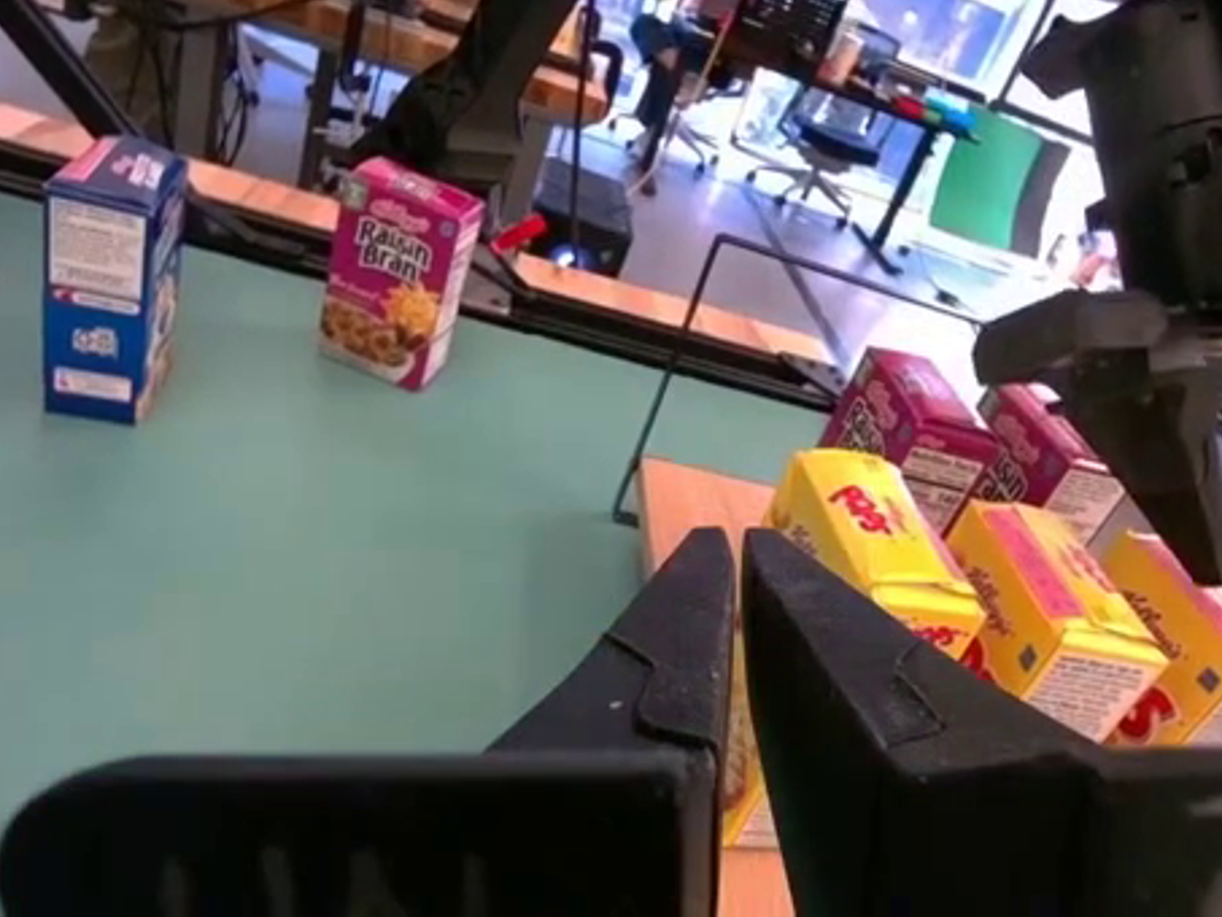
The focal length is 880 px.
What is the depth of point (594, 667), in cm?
7.0
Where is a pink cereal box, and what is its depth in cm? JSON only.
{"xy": [905, 419], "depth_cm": 37.6}
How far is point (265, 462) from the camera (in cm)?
45.2
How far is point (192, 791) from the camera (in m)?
0.035
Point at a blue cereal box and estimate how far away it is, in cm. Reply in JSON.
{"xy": [114, 192], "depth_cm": 38.4}
